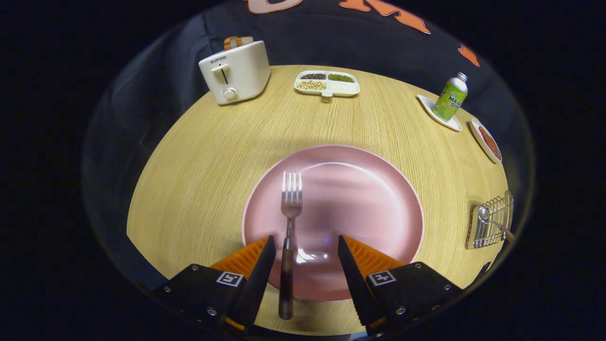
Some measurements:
Tell me how far into the scene the wooden bench at [208, 161] sits, measured from the camera. Measure in centimetres. No need to be exact. 23 centimetres
What's the distance to the small white saucer at [428, 104] from the camera position? Measure in centimetres. No need to be exact. 30 centimetres
Tell me how much more distant the white toaster at [234, 71] is than the pink plate at [378, 199]. Measure in centimetres. No need to be exact. 4 centimetres
